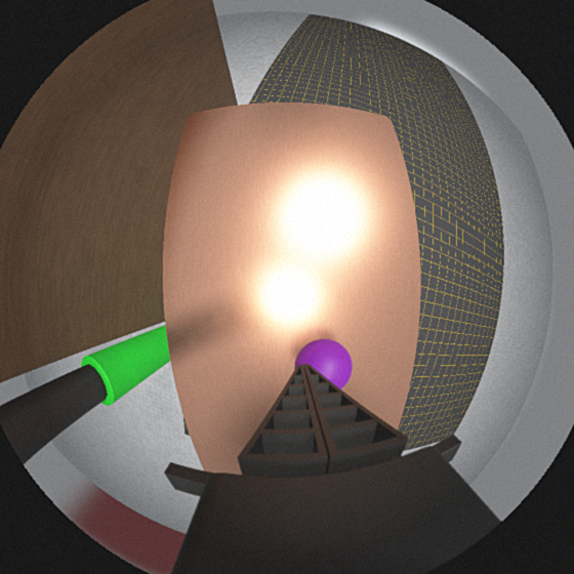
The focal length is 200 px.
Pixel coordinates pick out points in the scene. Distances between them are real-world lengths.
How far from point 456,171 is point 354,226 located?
250 mm

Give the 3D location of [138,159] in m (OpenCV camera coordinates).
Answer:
(-0.405, -0.349, 0.353)

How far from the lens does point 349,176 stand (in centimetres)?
20.3

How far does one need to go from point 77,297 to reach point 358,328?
56.0cm

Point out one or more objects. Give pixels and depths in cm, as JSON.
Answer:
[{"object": "ball", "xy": [327, 360], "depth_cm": 15.7}]

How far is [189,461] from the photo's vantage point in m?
0.985

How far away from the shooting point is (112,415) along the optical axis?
3.148ft

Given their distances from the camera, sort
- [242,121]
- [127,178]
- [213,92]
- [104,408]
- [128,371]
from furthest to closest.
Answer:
[104,408] → [213,92] → [127,178] → [128,371] → [242,121]

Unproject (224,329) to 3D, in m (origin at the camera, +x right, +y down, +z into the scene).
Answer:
(-0.067, 0.046, 0.205)

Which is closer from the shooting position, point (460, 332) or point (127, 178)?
point (460, 332)

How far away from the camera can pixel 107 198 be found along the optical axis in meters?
0.299

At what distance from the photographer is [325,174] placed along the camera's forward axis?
7.96 inches

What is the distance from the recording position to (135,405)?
96.2 centimetres

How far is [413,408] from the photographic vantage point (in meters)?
0.216

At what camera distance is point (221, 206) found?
0.201 meters

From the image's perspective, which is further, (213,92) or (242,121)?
(213,92)

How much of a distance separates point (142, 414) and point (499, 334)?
10.063 ft

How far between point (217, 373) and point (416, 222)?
0.307 m
